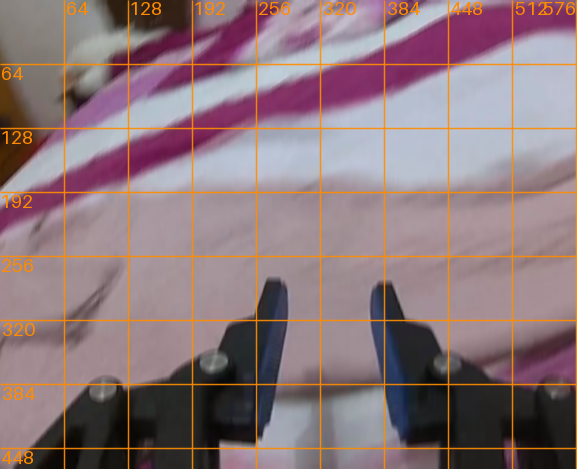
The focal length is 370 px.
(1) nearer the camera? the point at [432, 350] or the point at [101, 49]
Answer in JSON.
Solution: {"value": "point at [432, 350]"}
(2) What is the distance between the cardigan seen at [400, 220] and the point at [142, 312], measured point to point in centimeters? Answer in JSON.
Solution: {"value_cm": 17.5}
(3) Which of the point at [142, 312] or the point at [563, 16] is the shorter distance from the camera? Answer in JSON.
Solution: {"value": "point at [142, 312]"}
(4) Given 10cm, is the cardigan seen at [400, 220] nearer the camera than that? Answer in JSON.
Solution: {"value": false}
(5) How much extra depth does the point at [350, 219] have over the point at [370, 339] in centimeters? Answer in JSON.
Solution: {"value_cm": 6.3}
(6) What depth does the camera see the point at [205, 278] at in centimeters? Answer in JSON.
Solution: {"value_cm": 23.5}
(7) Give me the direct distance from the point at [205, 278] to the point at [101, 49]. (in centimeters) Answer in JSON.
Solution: {"value_cm": 182.5}
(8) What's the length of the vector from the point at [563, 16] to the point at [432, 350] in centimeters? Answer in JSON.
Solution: {"value_cm": 45.1}
